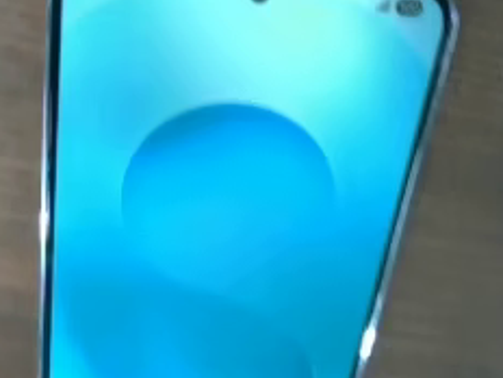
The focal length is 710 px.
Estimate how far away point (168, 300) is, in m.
0.147
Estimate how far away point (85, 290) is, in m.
0.146
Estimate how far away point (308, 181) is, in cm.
13.7
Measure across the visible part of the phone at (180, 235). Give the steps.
Physical size ≈ 7.2 cm
Endpoints: (41, 228), (394, 246)
Size in the image = √((394 − 41)² + (246 − 228)²) = 353 px
